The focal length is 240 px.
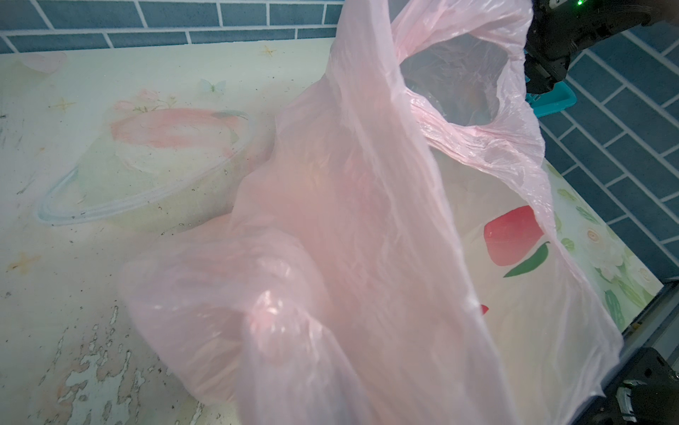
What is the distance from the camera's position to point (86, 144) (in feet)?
1.002

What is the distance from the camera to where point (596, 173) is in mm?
497

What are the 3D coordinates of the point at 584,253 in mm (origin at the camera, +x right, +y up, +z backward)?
(438, -37, -412)

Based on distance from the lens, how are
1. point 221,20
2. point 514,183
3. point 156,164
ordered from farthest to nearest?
1. point 221,20
2. point 156,164
3. point 514,183

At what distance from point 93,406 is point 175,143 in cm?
28.6

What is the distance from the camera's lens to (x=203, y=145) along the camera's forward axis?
34.1cm

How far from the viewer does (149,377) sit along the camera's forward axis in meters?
0.222

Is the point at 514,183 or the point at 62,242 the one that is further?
the point at 62,242

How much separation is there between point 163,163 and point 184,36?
286 mm

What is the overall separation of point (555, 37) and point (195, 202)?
0.477 m

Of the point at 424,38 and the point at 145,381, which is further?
the point at 145,381

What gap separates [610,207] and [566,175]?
0.096 meters

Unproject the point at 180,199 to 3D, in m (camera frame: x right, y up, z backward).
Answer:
(-0.190, 0.035, -0.299)

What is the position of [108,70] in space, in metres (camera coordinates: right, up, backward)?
(-0.340, 0.228, -0.364)

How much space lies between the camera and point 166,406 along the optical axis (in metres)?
0.216

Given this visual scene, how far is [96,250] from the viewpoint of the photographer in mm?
257

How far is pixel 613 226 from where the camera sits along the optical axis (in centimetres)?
49.7

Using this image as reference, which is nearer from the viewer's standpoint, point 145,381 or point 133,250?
point 145,381

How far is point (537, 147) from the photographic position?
0.163 meters

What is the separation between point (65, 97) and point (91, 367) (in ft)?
1.122

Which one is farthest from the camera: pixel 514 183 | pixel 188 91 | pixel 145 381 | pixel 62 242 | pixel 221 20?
pixel 221 20

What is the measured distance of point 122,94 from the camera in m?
0.350

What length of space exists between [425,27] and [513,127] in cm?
9.0
